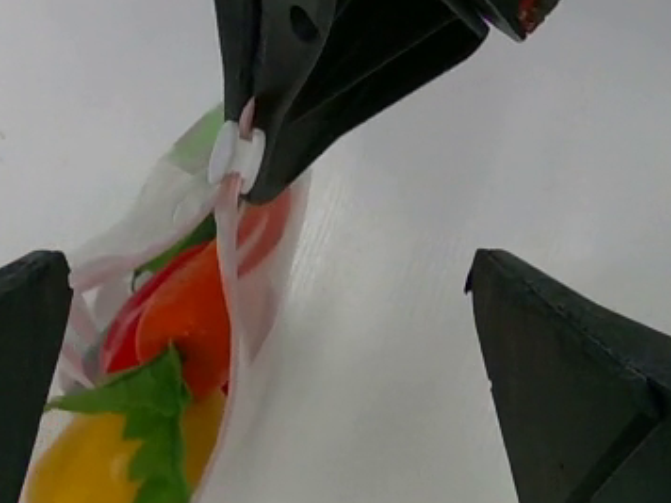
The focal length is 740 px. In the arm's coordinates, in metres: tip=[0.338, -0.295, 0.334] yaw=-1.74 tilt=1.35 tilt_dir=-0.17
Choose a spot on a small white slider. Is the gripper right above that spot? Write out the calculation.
Small white slider: pixel (238, 157)
Spot straight below the gripper: (288, 448)
Offset right in the image: about -0.009 m
Offset up in the image: about 0.033 m
Image right, in the arm's axes = (cos(yaw), sin(yaw)) = (cos(-1.74), sin(-1.74)) = (-0.168, -0.986)
Image up, in the arm's axes = (-sin(yaw), cos(yaw)) = (0.986, -0.168)
Move = offset right * image right + offset up * image up = -0.009 * (-0.168, -0.986) + 0.033 * (0.986, -0.168) = (0.034, 0.003) m
Goal = tip + move = (0.338, -0.295) + (0.034, 0.003) = (0.372, -0.292) m
Length of the move = sqrt(0.034^2 + 0.003^2) = 0.034 m
Lined up (within 0.02 m)? 0.034 >= 0.02, so no
